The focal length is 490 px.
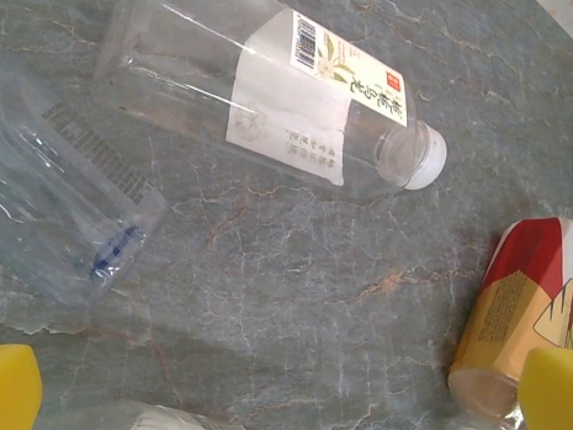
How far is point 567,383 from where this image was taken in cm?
8.4

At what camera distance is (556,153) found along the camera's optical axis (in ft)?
1.517

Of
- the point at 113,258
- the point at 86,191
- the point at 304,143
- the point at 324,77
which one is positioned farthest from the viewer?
the point at 304,143

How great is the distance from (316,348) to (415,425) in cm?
9.1

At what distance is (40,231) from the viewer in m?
0.191

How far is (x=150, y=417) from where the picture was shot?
0.165 metres

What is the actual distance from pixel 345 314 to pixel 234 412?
0.084m

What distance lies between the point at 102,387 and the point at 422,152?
20.0 cm

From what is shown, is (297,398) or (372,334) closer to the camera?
(297,398)

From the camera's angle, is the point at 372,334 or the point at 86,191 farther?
the point at 372,334

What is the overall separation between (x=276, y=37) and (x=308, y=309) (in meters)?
0.141

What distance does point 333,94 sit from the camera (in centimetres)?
22.9

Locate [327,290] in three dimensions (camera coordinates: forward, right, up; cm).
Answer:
(27.4, 2.3, -4.2)

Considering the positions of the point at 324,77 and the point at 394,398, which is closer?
the point at 324,77

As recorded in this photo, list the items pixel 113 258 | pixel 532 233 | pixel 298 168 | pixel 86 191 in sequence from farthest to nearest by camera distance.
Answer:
1. pixel 532 233
2. pixel 298 168
3. pixel 113 258
4. pixel 86 191

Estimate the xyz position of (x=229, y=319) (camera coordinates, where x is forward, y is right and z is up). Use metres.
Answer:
(0.236, -0.027, -0.050)

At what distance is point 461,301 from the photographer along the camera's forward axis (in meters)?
0.343

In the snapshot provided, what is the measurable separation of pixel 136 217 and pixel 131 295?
0.061m

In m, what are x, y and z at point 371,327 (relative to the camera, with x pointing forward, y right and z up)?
(0.290, 0.050, -0.066)

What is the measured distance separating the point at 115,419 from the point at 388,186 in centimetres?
20.1

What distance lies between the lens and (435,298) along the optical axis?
328 mm

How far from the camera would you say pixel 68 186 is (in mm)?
150

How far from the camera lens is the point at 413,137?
26.3 cm
